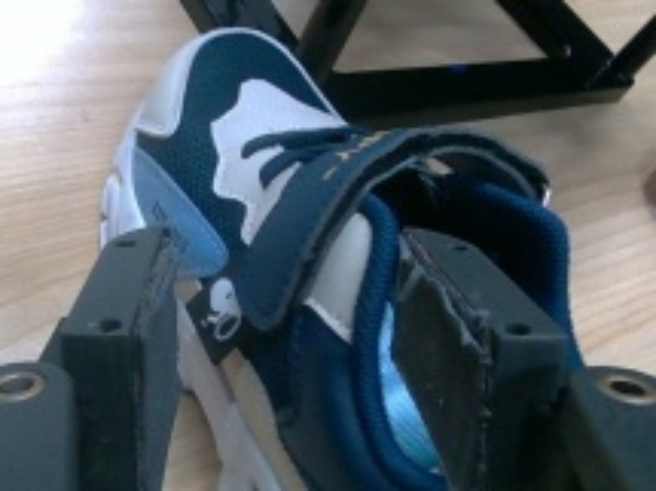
Question: farther from camera: the spot at pixel (x=38, y=166) or the navy sneaker near (x=361, y=385)?
Answer: the spot at pixel (x=38, y=166)

Question: Need depth of the spot at pixel (x=419, y=361) from the camera. Round it.
Answer: 4 inches

Question: Is the distance from the camera to the spot at pixel (x=59, y=401) smaller than the distance from the camera to the spot at pixel (x=462, y=172)? Yes or no?
Answer: yes

Question: What is the true 3D distance from the navy sneaker near (x=361, y=385) to the spot at pixel (x=38, y=166)? Round it.
Answer: 6 inches

